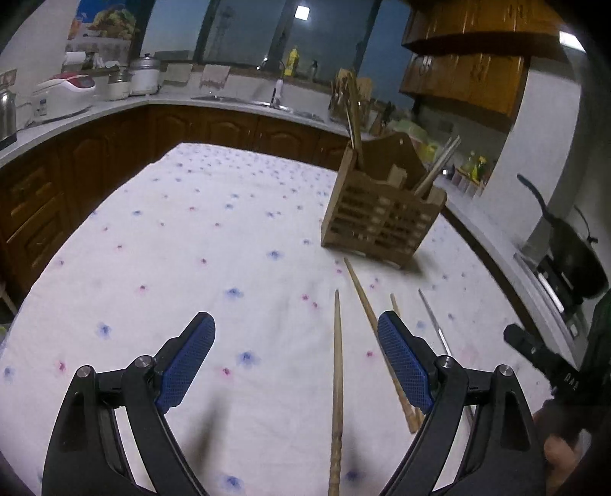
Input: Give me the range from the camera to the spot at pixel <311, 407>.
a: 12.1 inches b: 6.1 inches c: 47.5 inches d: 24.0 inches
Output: b
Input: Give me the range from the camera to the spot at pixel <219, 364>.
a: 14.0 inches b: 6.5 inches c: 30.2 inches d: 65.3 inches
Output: b
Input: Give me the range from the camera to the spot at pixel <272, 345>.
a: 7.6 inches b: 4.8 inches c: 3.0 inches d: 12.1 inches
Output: a
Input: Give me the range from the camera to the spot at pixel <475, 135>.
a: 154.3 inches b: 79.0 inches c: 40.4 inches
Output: c
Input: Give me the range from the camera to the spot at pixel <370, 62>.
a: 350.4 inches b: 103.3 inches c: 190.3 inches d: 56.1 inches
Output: d
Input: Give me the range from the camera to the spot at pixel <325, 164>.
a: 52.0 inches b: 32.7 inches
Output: a
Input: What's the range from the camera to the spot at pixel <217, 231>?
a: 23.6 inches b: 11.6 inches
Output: b
